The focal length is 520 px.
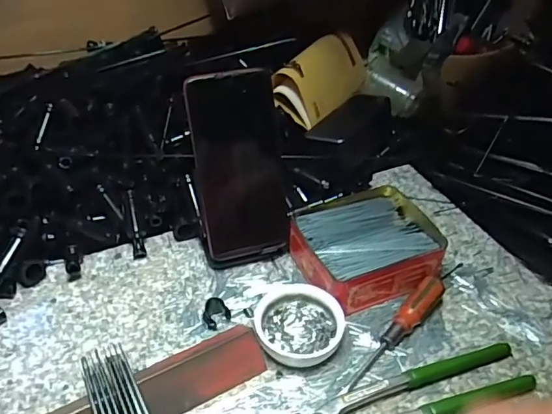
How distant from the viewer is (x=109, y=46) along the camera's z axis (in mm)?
599

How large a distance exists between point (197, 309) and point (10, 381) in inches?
6.14

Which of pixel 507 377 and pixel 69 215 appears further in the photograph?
pixel 69 215

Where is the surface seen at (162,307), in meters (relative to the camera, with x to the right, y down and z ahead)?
(-0.102, 0.091, 0.464)

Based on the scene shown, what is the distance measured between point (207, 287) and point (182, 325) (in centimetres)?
4.8

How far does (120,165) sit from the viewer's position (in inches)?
21.54

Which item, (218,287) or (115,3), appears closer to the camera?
(218,287)

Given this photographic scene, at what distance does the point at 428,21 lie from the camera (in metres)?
0.69

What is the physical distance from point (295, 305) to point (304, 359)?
0.06 metres

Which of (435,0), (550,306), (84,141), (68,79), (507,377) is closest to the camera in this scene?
(507,377)

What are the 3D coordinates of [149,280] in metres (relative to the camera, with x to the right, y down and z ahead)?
(-0.120, 0.070, 0.488)

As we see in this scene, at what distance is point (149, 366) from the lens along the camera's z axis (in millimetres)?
417

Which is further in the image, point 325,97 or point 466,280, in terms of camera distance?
point 325,97

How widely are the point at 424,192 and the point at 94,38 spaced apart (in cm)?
43.8

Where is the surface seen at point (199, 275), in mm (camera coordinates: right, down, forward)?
(-74, 65, 496)

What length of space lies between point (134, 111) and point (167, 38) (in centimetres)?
16.0

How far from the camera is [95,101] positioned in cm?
56.4

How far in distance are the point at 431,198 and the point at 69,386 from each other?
420 mm

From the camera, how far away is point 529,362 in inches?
16.79

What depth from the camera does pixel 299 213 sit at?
0.50 metres

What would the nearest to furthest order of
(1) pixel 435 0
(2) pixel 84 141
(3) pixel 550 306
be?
(3) pixel 550 306 → (2) pixel 84 141 → (1) pixel 435 0

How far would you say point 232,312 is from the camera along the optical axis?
45.8 centimetres

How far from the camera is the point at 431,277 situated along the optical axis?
1.522 ft
